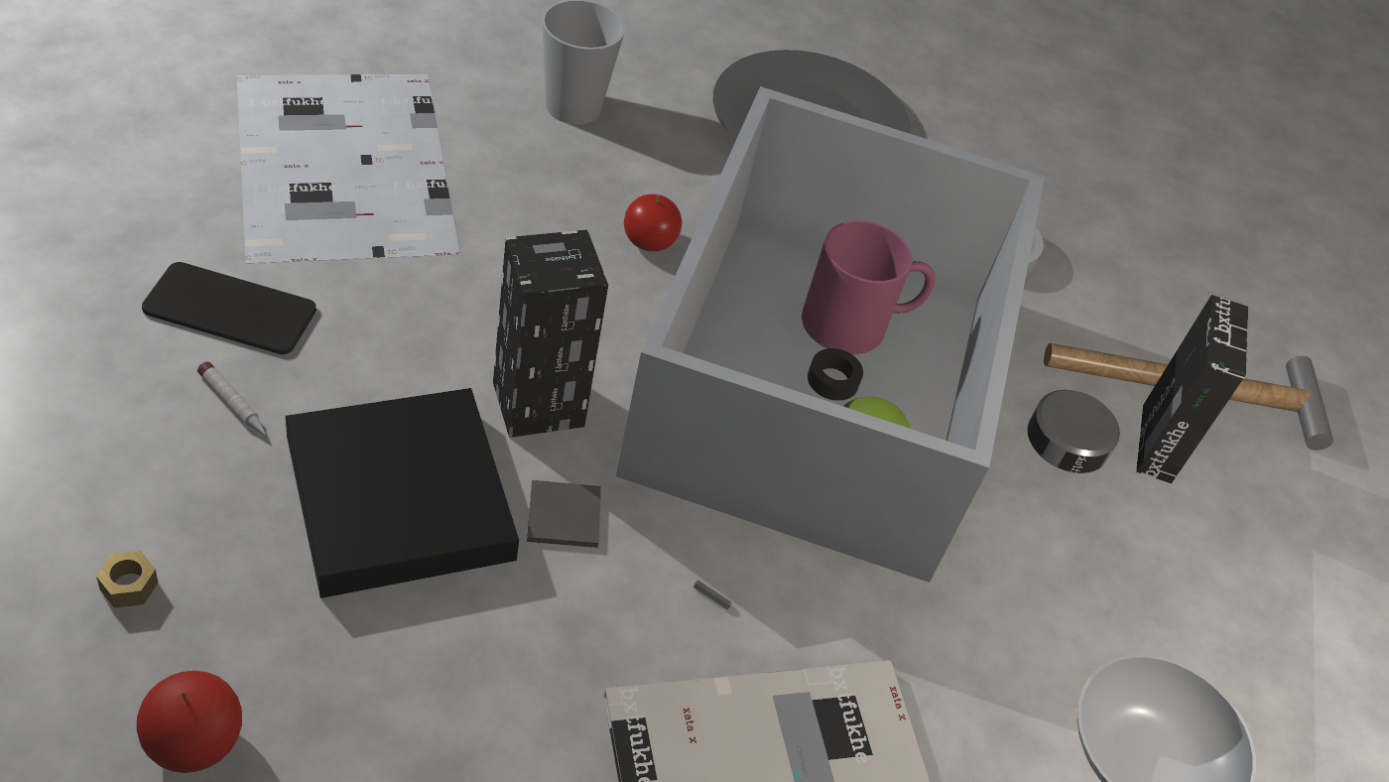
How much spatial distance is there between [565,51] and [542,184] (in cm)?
14.5

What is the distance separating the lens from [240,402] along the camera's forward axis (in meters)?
1.269

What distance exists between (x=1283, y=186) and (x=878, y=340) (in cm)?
66.3

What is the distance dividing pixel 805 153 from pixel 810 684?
0.568 meters

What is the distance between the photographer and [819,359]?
1.411 metres

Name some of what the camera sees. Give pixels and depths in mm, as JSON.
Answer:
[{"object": "hammer", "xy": [1248, 391], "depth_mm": 1484}]

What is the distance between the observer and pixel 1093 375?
149.2 centimetres

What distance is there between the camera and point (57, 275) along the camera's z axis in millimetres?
1349

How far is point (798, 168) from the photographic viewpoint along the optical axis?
1483 mm

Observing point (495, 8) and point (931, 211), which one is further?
point (495, 8)

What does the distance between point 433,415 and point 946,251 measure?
22.75 inches

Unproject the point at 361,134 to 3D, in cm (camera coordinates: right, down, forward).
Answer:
(-36.3, -28.0, 155.0)

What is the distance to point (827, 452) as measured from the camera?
119.7cm

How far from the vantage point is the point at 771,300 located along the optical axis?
4.863ft

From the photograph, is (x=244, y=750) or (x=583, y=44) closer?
(x=244, y=750)

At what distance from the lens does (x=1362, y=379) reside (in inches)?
61.33

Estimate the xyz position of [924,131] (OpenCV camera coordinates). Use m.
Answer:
(0.278, -0.314, 1.722)

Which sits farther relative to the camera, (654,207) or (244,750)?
(654,207)
